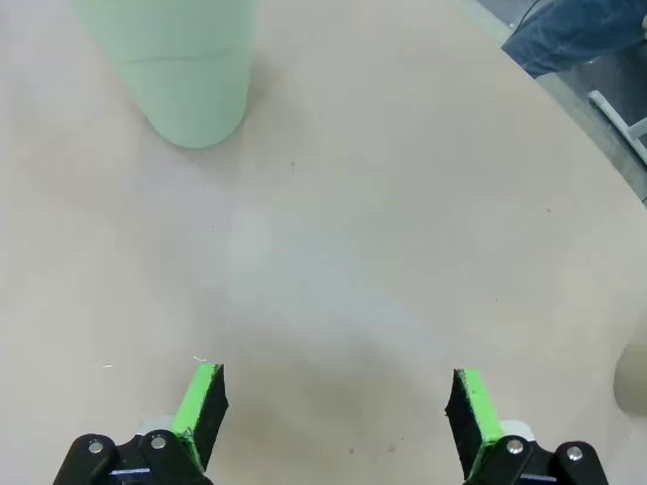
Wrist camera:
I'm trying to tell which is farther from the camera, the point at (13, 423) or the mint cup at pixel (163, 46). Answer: The point at (13, 423), it's more distant.
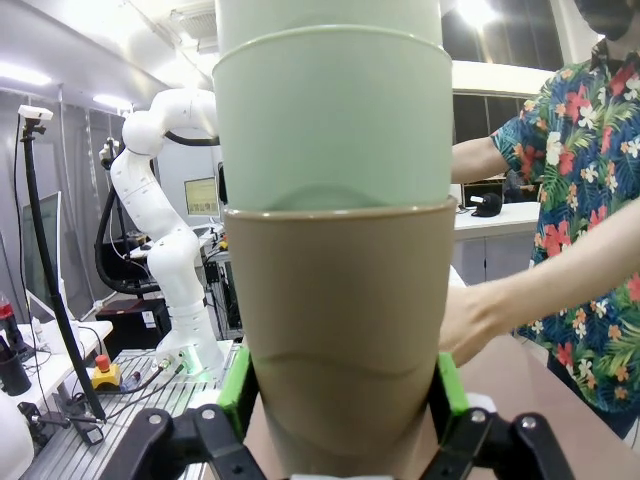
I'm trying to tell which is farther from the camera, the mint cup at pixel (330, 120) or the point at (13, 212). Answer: The point at (13, 212), it's more distant.
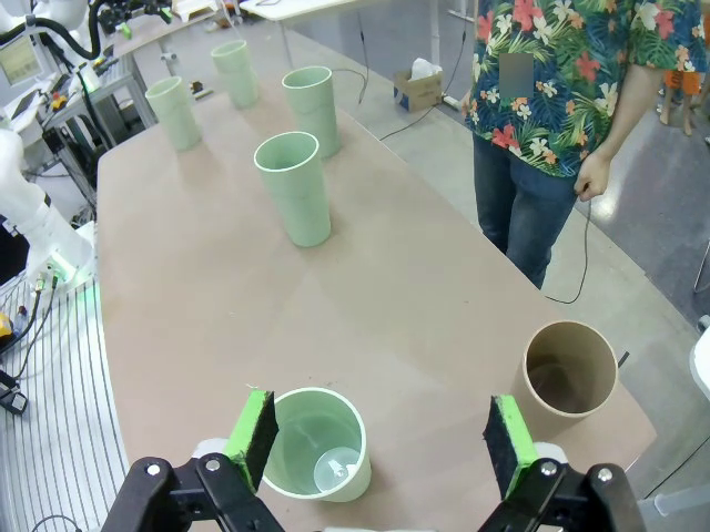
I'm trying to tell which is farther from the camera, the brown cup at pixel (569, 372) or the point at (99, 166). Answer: The point at (99, 166), it's more distant.
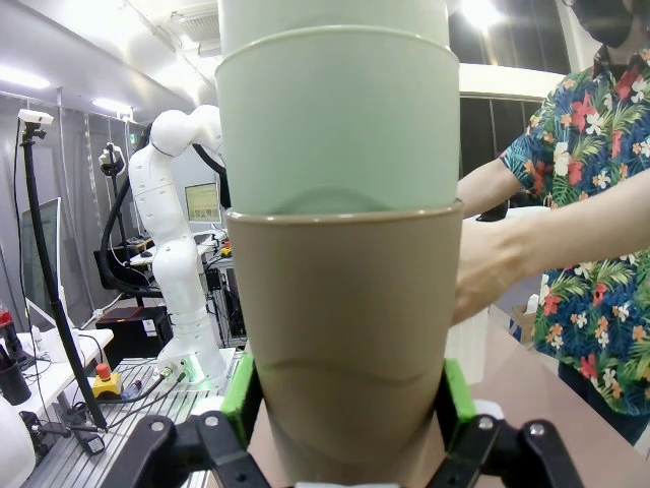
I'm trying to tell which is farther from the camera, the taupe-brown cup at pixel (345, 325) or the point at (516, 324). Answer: The point at (516, 324), it's more distant.
